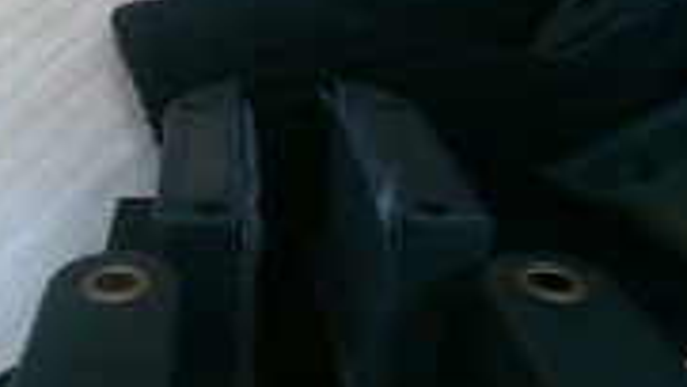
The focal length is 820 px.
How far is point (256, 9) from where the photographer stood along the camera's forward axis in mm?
101

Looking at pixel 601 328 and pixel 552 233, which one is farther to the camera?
pixel 552 233

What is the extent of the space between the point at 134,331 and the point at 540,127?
0.182 feet

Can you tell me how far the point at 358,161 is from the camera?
0.083 metres

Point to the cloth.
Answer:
[392, 17]

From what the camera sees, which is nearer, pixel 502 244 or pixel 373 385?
pixel 373 385

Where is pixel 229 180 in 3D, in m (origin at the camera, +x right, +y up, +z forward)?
(-0.011, 0.001, 0.077)

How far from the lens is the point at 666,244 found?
3.89 inches

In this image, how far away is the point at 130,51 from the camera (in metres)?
0.114

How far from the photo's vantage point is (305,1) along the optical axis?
0.338 feet

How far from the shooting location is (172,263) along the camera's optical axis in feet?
0.237

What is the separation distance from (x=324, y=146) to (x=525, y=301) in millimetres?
36

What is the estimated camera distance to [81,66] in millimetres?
124

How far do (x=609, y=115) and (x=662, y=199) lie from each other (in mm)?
11

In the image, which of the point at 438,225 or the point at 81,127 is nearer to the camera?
the point at 438,225

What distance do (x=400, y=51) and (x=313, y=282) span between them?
3.0 centimetres

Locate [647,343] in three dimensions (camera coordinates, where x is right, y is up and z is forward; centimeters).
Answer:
(2.2, -1.1, 6.7)

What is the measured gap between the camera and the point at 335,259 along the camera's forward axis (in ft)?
0.294
